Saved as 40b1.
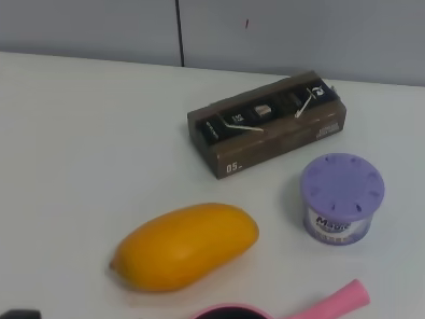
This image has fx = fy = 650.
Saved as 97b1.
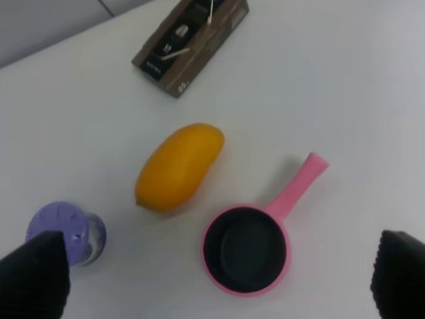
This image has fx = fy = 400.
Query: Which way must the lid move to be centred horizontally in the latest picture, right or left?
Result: Right
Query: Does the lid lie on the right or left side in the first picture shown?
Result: Right
